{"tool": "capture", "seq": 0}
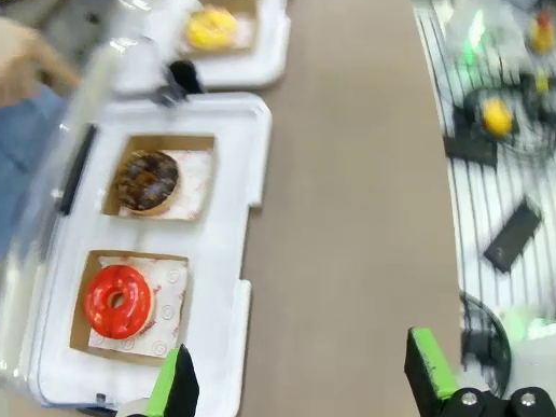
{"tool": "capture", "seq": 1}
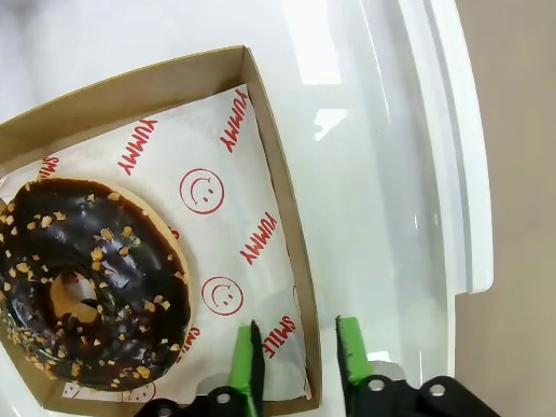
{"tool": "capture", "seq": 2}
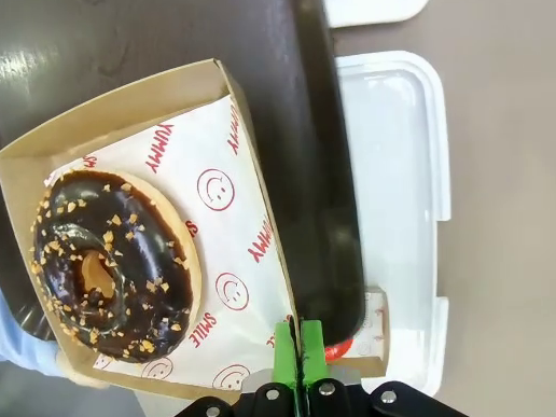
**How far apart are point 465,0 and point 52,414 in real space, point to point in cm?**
322.4 centimeters

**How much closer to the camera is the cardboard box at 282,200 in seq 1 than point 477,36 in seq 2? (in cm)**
22.7 centimeters

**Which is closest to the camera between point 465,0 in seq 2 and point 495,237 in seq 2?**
point 465,0 in seq 2

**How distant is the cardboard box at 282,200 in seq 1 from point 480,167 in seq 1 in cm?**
8.0 centimeters

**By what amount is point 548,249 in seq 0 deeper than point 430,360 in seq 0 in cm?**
55.0 centimeters

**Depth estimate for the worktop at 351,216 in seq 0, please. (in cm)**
50.8 centimeters

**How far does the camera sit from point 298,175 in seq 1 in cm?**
14.9 centimeters

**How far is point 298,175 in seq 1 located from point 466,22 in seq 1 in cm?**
9.6 centimeters

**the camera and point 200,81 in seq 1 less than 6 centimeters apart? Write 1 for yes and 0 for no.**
0

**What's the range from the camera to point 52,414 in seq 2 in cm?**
229.1 centimeters

